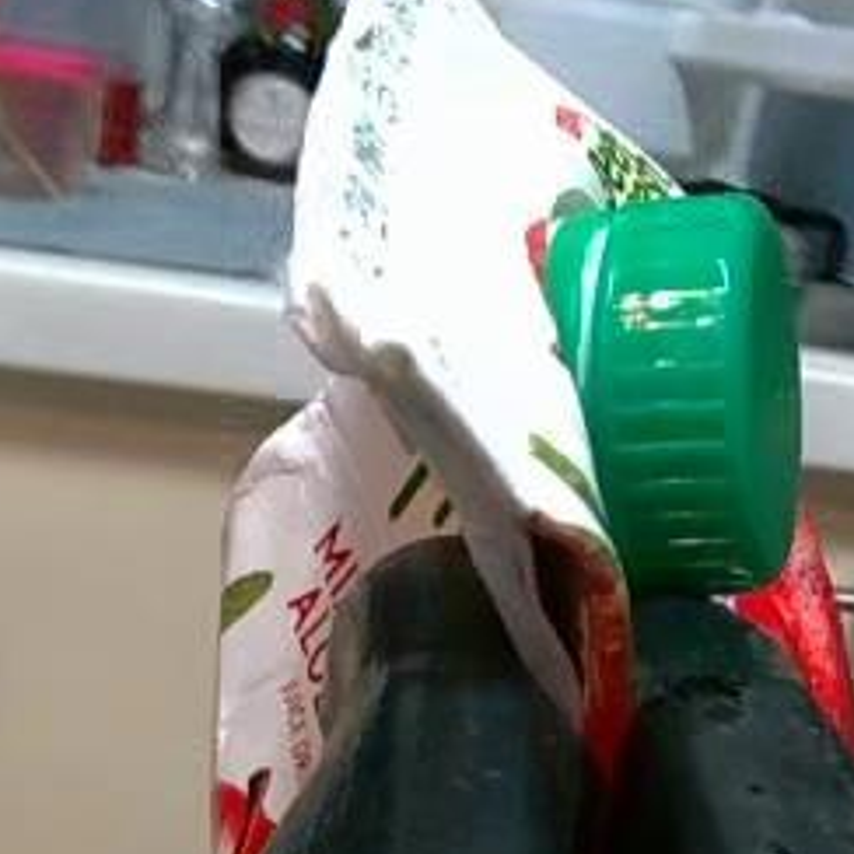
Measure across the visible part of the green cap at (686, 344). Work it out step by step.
True size ≈ 2.6 cm
Endpoints: (648, 202), (752, 591)
Apparent size = √((752 − 648)² + (591 − 202)²) = 403 px
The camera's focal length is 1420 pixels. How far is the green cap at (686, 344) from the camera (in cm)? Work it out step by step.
Depth = focal length × true size / apparent size = 1420 × 2.6 / 403 = 9.2 cm
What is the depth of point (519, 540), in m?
0.08
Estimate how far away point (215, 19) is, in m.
0.88
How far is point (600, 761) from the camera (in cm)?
7.5
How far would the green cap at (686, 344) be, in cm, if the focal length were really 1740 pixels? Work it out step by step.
Depth = focal length × true size / apparent size = 1740 × 2.6 / 403 = 11.2 cm
